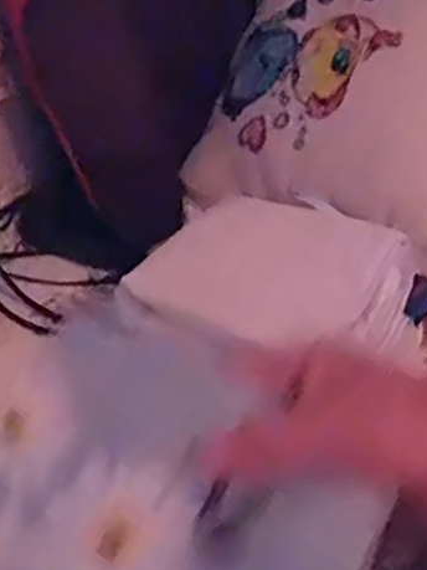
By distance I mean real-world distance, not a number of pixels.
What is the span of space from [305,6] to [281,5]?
41mm

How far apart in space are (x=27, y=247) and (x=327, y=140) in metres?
0.317

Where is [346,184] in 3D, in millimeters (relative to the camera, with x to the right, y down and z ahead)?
(113, -86, 693)

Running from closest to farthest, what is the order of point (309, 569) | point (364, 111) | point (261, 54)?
1. point (309, 569)
2. point (364, 111)
3. point (261, 54)

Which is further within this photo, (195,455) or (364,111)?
(364,111)

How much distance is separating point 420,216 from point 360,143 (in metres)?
0.084

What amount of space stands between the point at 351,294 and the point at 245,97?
0.296 meters

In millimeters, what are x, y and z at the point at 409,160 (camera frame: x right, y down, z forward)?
(163, -105, 688)

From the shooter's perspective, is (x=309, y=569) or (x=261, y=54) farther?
(x=261, y=54)

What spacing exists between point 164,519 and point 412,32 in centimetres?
54.2

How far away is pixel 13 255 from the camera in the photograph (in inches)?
31.46

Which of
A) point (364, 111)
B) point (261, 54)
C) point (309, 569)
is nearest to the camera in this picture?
point (309, 569)

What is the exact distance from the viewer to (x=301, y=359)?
1.245 ft

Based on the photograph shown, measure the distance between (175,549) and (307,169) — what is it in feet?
1.507

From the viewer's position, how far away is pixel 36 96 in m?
0.764

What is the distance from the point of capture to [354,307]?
1.903 ft

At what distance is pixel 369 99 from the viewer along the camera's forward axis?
27.97 inches

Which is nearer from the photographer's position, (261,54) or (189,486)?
(189,486)

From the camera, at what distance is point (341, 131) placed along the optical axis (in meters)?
0.709

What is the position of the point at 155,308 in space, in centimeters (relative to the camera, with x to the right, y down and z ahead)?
(-4.4, 1.8, 59.4)

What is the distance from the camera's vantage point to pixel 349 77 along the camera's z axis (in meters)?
0.721

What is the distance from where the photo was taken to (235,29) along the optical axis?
2.825 feet

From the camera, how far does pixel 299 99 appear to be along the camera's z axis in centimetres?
74.4
